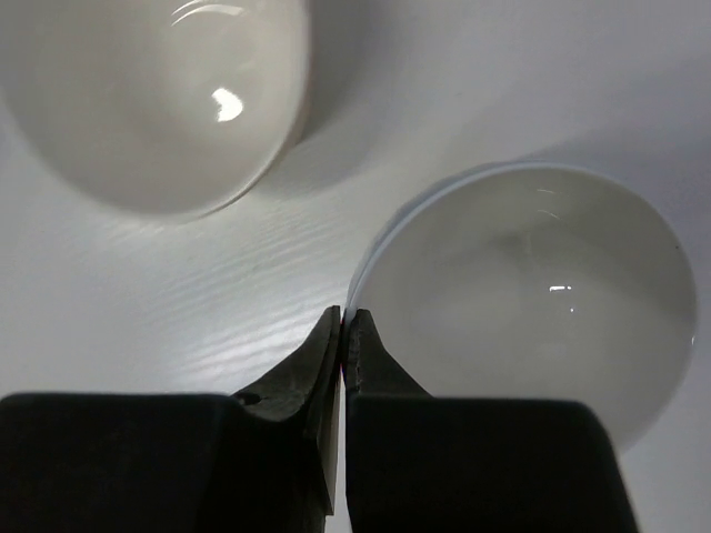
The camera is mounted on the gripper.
What's the front-to-back distance from the point at (648, 413) to the point at (644, 440), relative to the camera (centimetres)? A rough figure will do.
=> approximately 8cm
Compute the depth of the point at (70, 282) in camera coordinates. In centimetres, please. A rough figure will do.
=> approximately 24cm
distance from the point at (648, 413) to the point at (692, 205) (centimetres)? A rough figure will do.
=> approximately 10cm
Which of the point at (692, 205) and the point at (67, 139) is the camera farther from?
=> the point at (692, 205)
Estimate the camera's range to the point at (439, 344). In centimetres, please. A rough figure will do.
=> approximately 16cm
What depth does the camera see the point at (614, 384) at (centimetres)? A rough figure will do.
=> approximately 15cm
